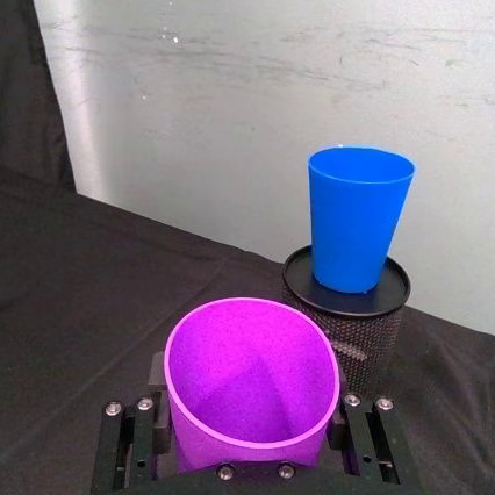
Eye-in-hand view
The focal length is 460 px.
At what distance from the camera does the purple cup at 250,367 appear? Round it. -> About 17cm.
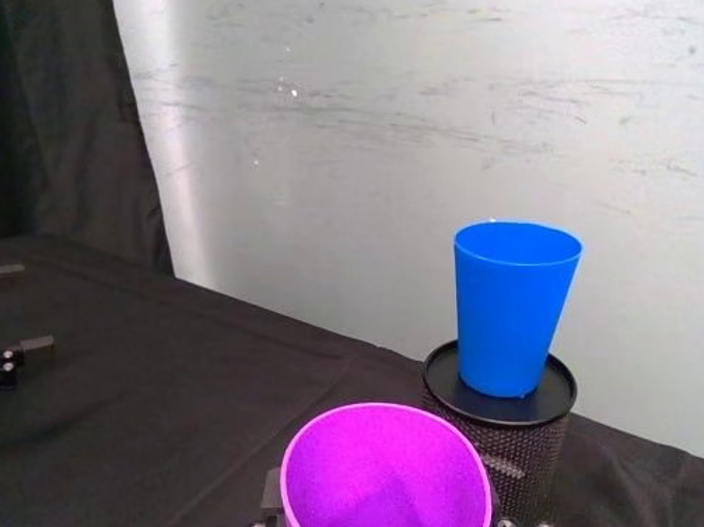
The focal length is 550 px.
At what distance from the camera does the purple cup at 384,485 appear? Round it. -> About 16cm.
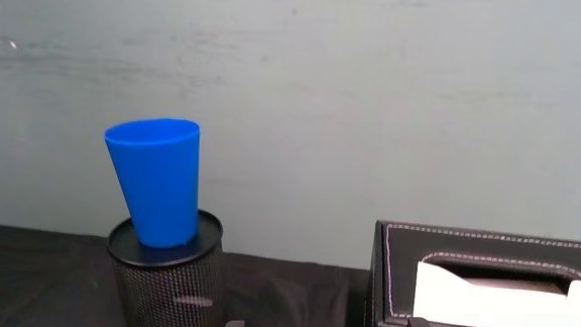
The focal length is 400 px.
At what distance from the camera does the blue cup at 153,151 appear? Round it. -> About 25cm.
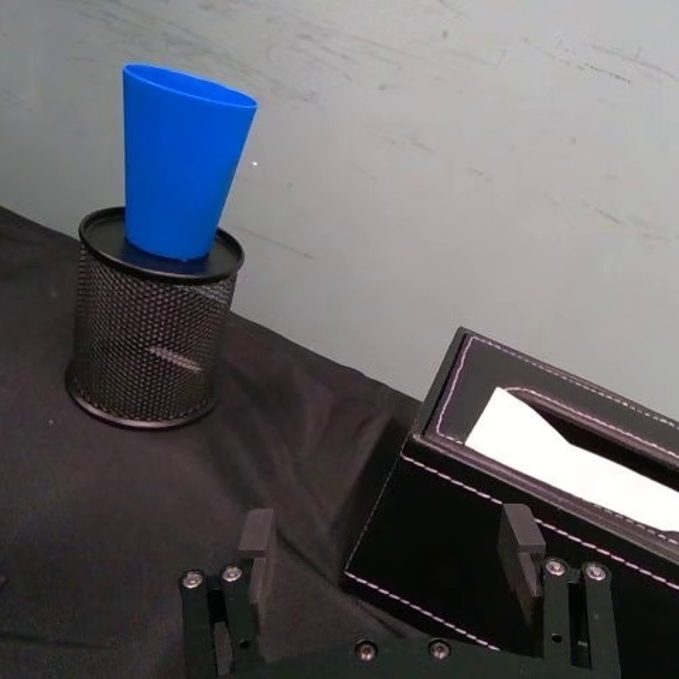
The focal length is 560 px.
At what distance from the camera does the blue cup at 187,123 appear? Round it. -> About 24cm.
